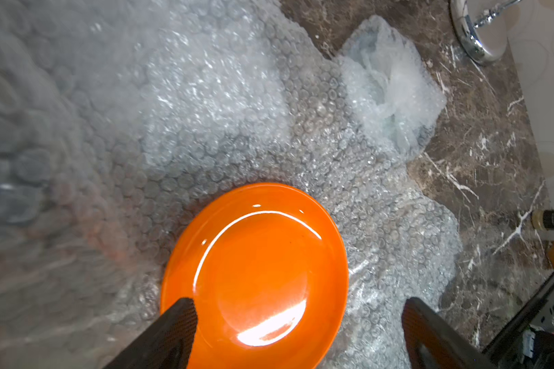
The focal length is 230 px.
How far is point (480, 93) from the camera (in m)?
0.406
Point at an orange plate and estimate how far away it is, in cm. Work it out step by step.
Position in the image: (258, 262)
Edge pixels: (162, 284), (348, 284)
Size in the image = 348 − 162 = 186 px
Physical size ≈ 15.3 cm
Distance from the camera = focal length × physical size / size in the image = 230 × 15.3 / 186 = 18.9 cm
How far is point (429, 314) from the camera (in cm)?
8.1
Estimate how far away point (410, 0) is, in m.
0.348
